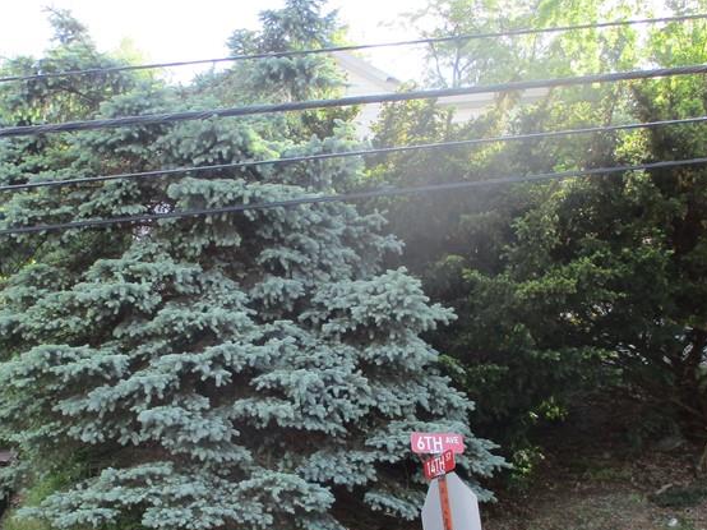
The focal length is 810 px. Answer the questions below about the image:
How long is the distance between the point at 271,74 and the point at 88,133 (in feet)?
6.21

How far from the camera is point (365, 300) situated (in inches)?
290

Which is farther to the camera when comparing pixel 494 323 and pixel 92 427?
pixel 494 323

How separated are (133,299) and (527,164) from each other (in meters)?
4.68

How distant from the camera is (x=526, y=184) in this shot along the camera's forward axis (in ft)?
29.9

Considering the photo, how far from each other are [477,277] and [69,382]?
424cm

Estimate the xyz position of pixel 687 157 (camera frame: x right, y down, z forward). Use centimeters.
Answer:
(360, -113, 931)

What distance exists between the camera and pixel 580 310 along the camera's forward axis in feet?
29.2

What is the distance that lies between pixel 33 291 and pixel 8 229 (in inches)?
29.1

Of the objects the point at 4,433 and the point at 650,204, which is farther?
the point at 650,204

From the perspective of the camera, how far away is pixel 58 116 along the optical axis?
8576 millimetres

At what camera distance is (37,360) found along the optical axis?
6.69 meters

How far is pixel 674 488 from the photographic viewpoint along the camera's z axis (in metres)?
9.23

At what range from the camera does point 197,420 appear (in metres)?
6.45

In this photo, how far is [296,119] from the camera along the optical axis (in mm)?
9197

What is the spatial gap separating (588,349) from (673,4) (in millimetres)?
7584

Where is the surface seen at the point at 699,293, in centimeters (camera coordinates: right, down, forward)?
(375, 33, 920)

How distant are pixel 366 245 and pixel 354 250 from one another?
0.15m

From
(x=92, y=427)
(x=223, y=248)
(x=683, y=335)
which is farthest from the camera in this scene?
(x=683, y=335)

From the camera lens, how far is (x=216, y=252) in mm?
7894

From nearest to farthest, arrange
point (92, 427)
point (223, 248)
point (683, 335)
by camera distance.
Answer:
point (92, 427)
point (223, 248)
point (683, 335)

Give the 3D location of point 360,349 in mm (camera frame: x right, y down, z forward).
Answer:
(57, 776, 7410)

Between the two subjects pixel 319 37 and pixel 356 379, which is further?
pixel 319 37
